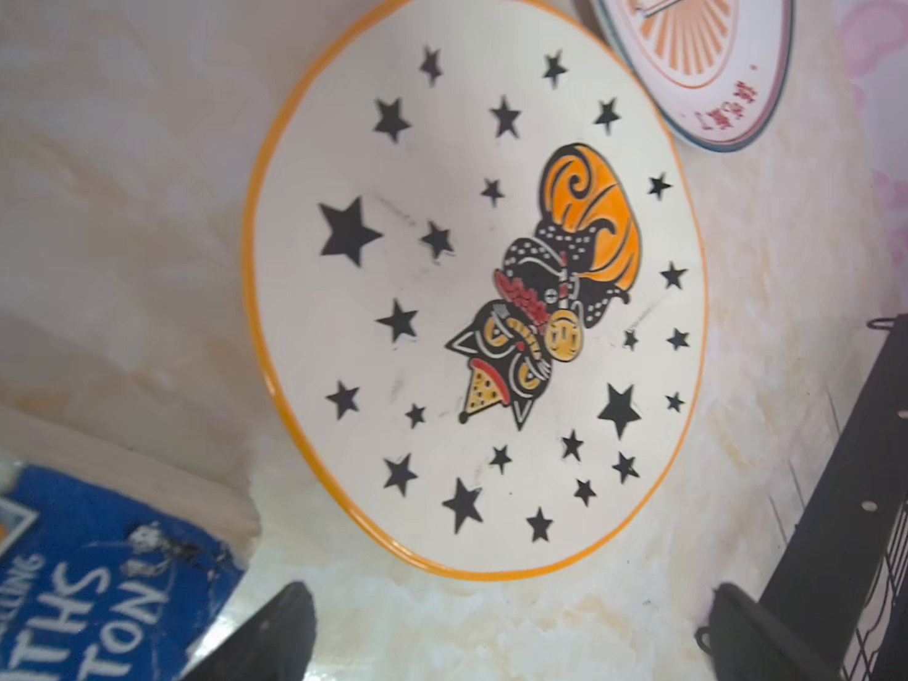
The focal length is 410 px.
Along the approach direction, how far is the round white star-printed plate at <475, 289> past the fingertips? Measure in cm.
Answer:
~10.9 centimetres
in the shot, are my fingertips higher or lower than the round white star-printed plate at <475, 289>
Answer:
lower
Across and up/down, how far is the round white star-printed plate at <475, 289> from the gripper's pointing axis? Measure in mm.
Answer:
left by 11 millimetres; up by 38 millimetres
